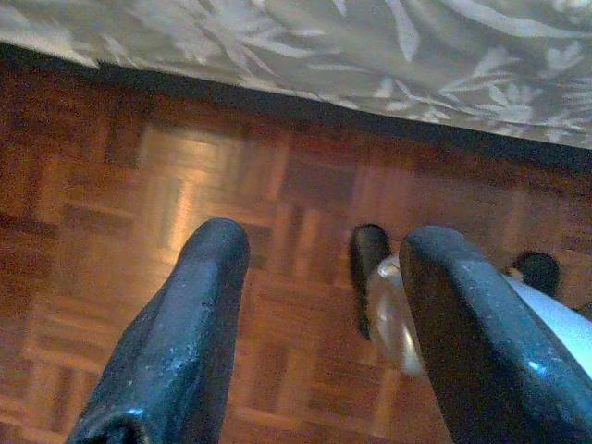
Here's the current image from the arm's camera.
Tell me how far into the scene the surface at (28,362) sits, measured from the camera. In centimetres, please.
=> 67.7 cm from the camera.
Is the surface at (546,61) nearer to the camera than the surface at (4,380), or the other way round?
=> The surface at (546,61) is closest.
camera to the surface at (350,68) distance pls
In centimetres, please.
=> Roughly 38.1 cm from the viewpoint.
